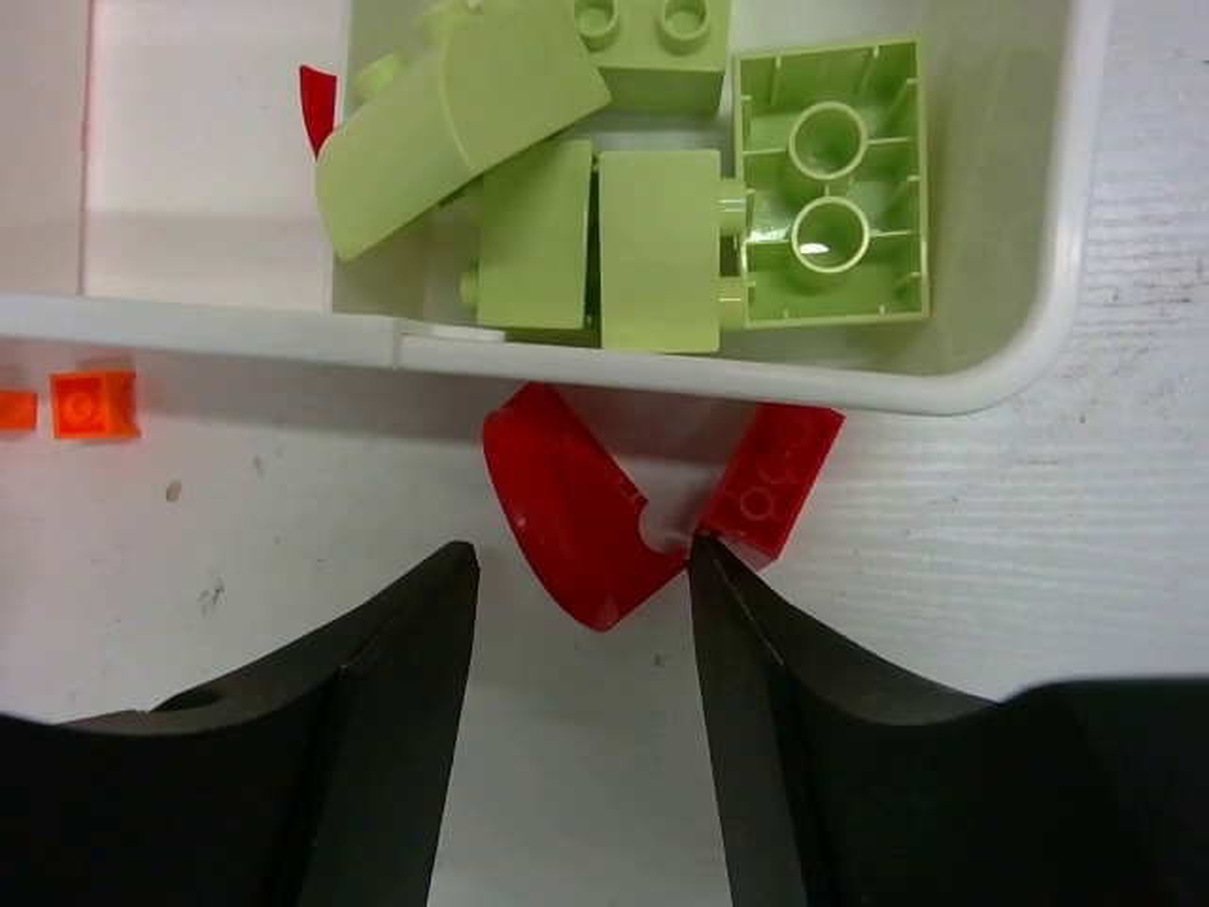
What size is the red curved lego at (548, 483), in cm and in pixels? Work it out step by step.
Real size ≈ 4.8 cm
Edges: (493, 414), (642, 602)
Size in the image = √((642 − 493)² + (602 − 414)²) = 240 px
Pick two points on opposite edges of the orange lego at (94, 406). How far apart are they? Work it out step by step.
Real size ≈ 1.6 cm
Edges: (92, 373), (96, 439)
Size in the image = √((96 − 92)² + (439 − 373)²) = 66 px
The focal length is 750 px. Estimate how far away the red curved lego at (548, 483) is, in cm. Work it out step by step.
Distance from the camera = focal length × real size / size in the image = 750 × 4.8 / 240 = 15.0 cm
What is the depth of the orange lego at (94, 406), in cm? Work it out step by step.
Distance from the camera = focal length × real size / size in the image = 750 × 1.6 / 66 = 18.2 cm
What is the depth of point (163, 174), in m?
0.172
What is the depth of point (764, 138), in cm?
13.1
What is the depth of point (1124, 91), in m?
0.139
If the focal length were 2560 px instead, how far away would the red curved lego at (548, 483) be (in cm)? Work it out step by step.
Distance from the camera = focal length × real size / size in the image = 2560 × 4.8 / 240 = 51.2 cm
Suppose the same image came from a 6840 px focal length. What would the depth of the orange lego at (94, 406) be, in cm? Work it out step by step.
Distance from the camera = focal length × real size / size in the image = 6840 × 1.6 / 66 = 165.8 cm
